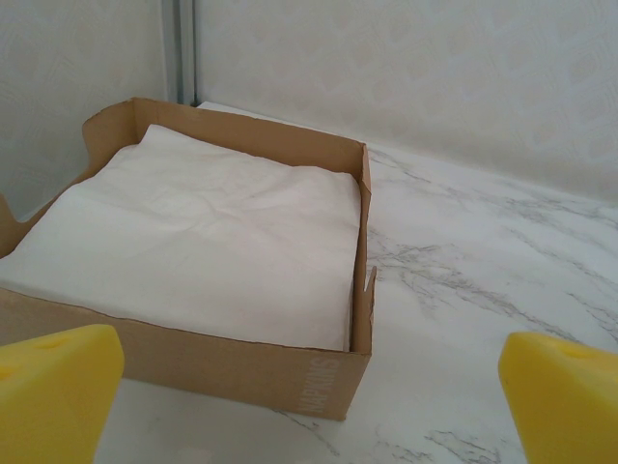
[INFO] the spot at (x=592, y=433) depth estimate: 0.065m
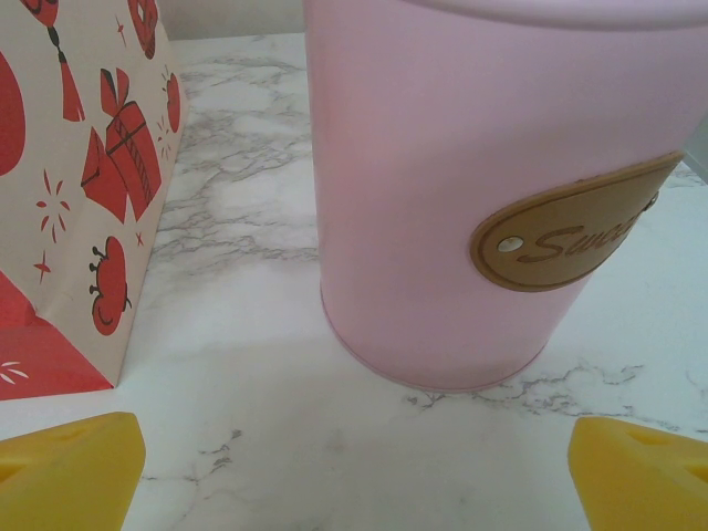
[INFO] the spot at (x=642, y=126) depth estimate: 0.080m
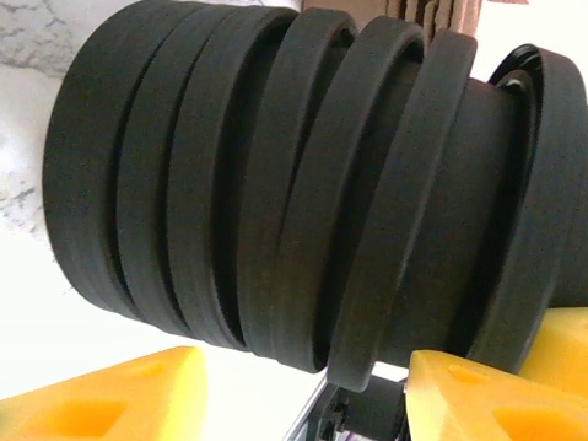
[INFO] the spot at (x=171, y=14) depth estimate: 0.108m
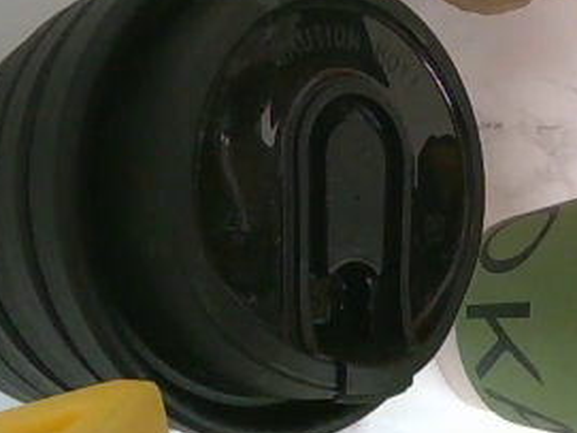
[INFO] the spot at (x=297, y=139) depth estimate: 0.130m
